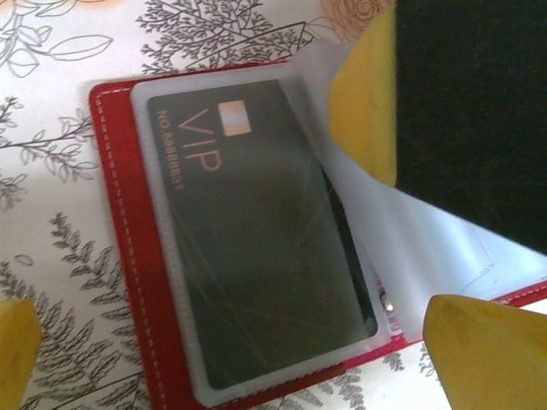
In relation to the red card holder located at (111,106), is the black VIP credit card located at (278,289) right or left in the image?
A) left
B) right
B

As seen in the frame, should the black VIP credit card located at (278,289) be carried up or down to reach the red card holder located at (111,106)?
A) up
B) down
A

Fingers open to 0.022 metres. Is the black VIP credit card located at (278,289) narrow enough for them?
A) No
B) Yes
A

